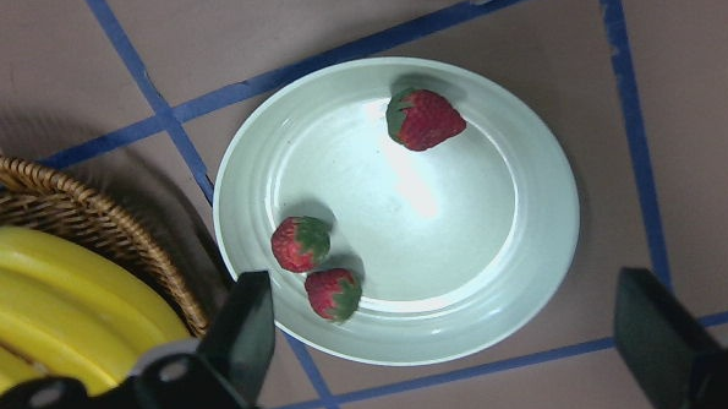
The camera sees the plate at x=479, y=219 at a depth of 0.325 meters.
For the fingers to line up with the plate, the hand should shift 0.029 meters right.
